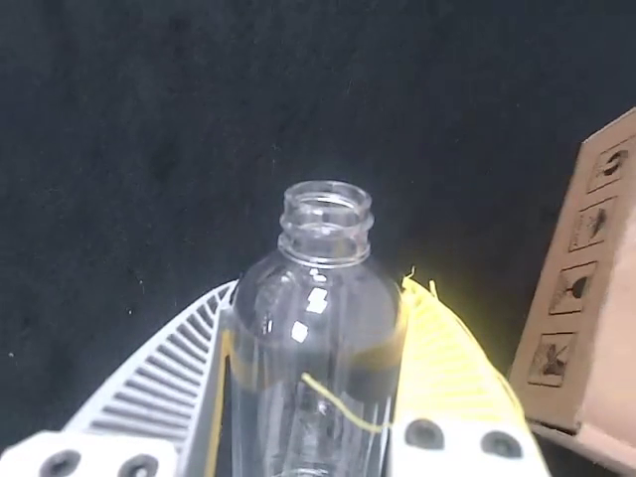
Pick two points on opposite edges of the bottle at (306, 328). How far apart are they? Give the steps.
Actual size ≈ 4.3 cm
Edges: (231, 328), (404, 328)
Size in pixels = 404 − 231 = 173 px
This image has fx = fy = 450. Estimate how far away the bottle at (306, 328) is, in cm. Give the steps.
Depth = focal length × actual size / size in pixels = 450 × 4.3 / 173 = 11.2 cm
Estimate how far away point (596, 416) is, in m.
0.150
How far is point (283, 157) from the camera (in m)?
0.220
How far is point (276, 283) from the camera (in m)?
0.112
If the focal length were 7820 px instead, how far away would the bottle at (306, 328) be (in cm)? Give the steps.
Depth = focal length × actual size / size in pixels = 7820 × 4.3 / 173 = 194.4 cm
